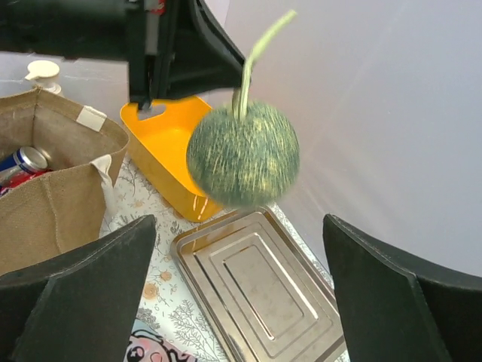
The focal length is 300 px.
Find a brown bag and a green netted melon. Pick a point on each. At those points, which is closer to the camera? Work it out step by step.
Brown bag: at (50, 214), depth ≈ 36.8 cm
Green netted melon: at (243, 162), depth ≈ 26.1 cm
Comparison: 26.1 < 36.8
Closer to the camera: green netted melon
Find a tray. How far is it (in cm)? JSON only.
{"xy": [266, 303], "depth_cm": 57.1}
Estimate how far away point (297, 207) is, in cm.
70.4
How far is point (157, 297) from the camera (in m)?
0.524
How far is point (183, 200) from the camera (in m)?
0.590
